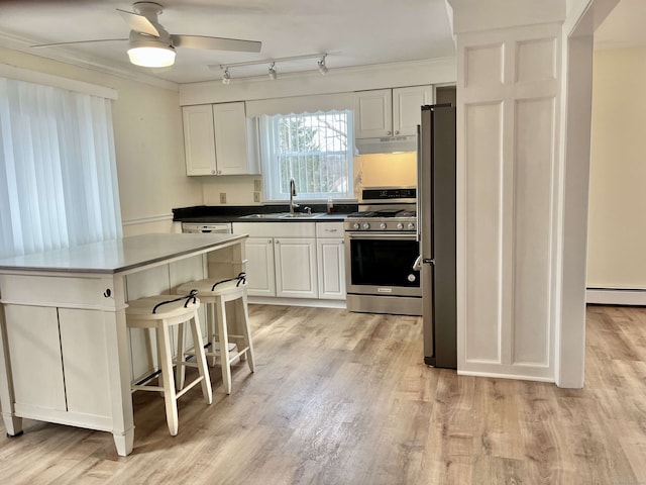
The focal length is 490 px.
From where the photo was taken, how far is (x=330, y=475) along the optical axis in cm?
211

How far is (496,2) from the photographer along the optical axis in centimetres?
274

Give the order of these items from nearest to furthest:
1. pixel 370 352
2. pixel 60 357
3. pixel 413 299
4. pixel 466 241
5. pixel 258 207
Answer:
pixel 60 357, pixel 466 241, pixel 370 352, pixel 413 299, pixel 258 207

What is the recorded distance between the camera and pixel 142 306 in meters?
2.57

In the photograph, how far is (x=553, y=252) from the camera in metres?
2.86

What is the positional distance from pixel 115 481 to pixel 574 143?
9.24 feet

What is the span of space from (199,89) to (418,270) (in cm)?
299

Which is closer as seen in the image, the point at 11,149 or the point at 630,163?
the point at 11,149

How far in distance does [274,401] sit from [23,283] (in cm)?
145

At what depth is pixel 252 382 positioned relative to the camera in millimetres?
3127

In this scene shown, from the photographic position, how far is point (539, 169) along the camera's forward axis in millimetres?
2828

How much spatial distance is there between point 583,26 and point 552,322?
63.7 inches

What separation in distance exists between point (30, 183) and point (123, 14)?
1.65 m

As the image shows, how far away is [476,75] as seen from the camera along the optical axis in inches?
113

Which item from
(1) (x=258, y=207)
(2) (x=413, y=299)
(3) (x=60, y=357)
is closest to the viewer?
(3) (x=60, y=357)

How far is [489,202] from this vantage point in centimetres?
292

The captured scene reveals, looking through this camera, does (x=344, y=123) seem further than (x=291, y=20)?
Yes

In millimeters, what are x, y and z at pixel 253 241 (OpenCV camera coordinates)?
(-700, -5, 4973)

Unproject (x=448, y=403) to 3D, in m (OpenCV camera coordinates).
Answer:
(0.70, 0.90, 2.74)

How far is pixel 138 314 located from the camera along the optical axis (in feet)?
8.09

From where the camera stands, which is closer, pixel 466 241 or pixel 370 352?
pixel 466 241

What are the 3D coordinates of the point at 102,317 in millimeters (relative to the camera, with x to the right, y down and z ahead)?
(-1023, 349, 2279)

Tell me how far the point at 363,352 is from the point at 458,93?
189 centimetres
